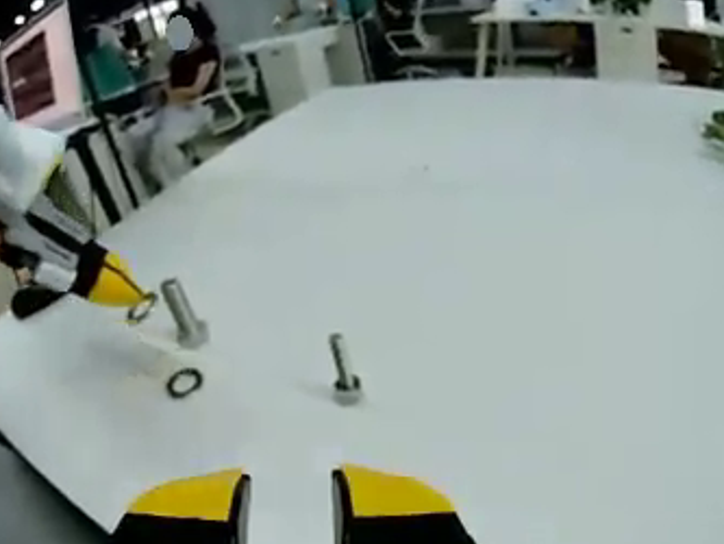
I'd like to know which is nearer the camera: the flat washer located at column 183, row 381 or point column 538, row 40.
the flat washer located at column 183, row 381
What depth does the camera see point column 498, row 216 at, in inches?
20.4 in
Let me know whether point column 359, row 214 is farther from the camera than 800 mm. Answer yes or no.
no
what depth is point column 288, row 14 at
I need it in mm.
4939 mm
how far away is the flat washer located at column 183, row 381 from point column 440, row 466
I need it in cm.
23.0 cm
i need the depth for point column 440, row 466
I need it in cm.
27.3 cm
